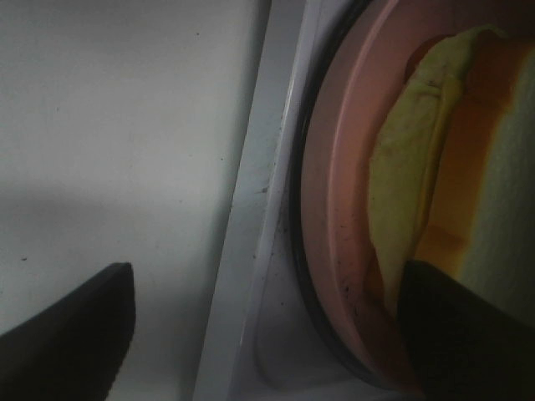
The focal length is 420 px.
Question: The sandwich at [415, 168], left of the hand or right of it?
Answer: right

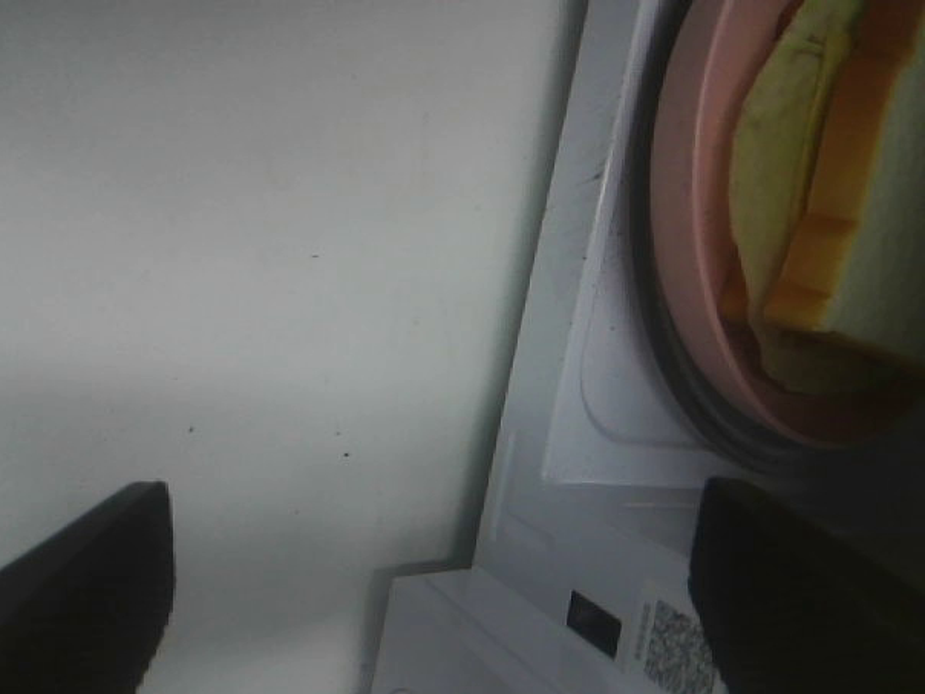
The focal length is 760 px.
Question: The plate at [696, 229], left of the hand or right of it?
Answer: right

